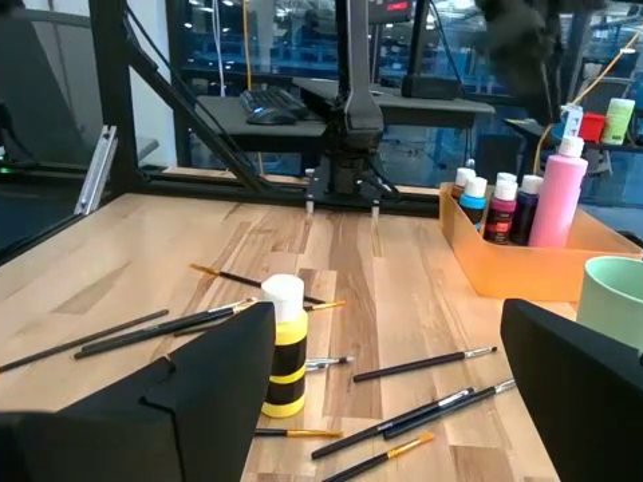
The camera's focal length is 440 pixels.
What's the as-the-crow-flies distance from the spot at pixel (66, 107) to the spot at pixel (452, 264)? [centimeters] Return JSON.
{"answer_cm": 178.1}
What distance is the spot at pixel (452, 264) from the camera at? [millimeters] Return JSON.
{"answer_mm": 556}
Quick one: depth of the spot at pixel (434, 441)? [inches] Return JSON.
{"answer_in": 11.5}
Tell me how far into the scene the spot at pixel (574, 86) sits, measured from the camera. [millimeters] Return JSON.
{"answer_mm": 3196}
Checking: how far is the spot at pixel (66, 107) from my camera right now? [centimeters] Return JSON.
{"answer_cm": 177.7}
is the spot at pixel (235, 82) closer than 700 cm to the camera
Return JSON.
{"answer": true}
